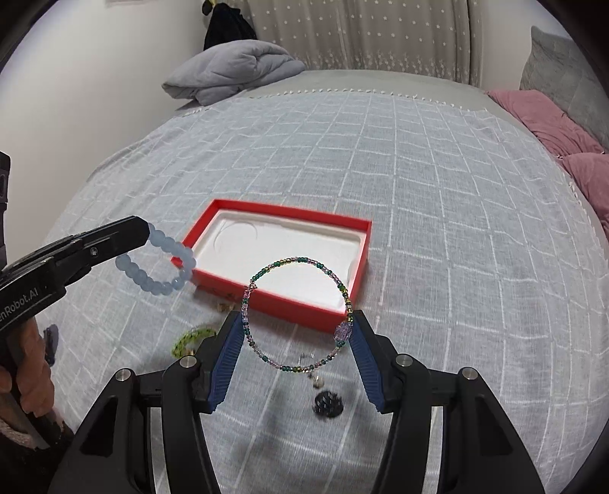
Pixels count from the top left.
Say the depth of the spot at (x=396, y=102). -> Around 500 mm
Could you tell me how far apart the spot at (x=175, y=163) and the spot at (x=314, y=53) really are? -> Around 2136 mm
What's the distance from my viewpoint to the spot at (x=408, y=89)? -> Around 569 mm
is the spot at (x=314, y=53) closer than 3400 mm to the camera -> Yep
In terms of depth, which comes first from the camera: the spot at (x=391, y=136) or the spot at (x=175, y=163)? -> The spot at (x=391, y=136)
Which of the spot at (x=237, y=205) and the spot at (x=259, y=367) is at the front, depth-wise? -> The spot at (x=259, y=367)
